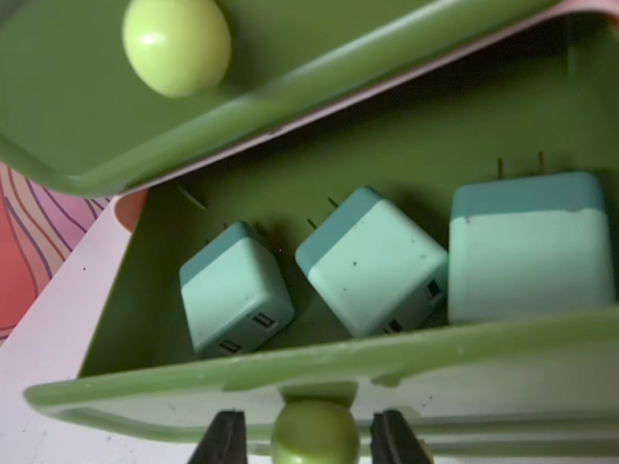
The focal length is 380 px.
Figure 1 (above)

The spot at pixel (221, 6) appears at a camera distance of 0.089 m.
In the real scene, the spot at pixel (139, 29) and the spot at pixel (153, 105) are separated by 0.034 m, point to point.
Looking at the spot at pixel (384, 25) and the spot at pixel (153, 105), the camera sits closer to the spot at pixel (384, 25).
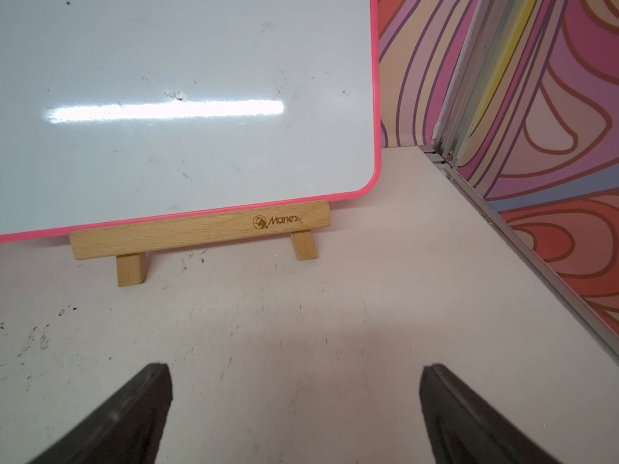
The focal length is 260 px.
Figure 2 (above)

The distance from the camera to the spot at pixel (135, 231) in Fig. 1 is 0.185 m.
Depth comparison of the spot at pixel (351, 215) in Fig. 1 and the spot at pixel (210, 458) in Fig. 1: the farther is the spot at pixel (351, 215) in Fig. 1.
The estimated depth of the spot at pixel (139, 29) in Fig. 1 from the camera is 0.080 m.
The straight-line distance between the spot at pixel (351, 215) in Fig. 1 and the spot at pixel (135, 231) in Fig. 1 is 0.106 m.
